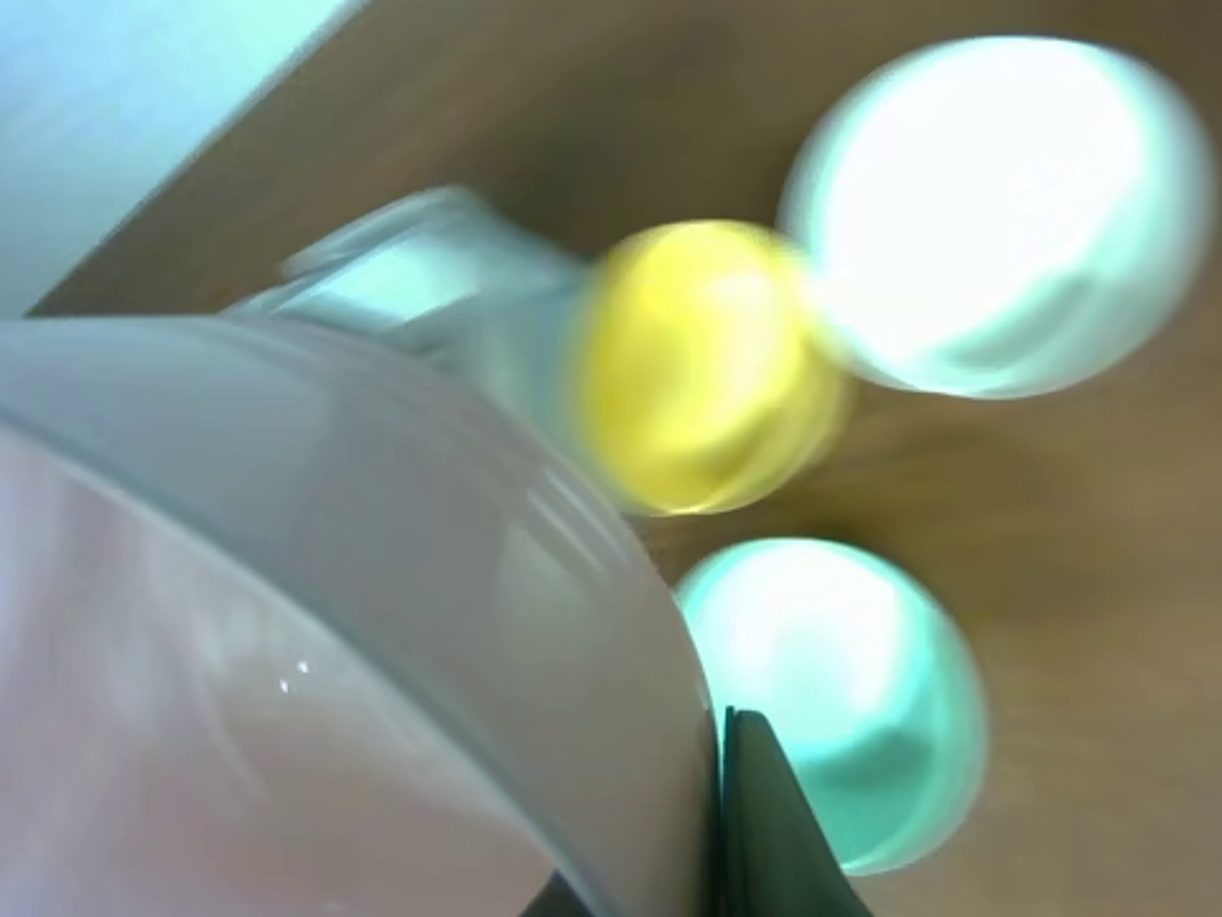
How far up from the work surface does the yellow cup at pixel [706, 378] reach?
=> Approximately 47 millimetres.
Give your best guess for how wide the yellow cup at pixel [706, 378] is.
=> Approximately 117 millimetres.
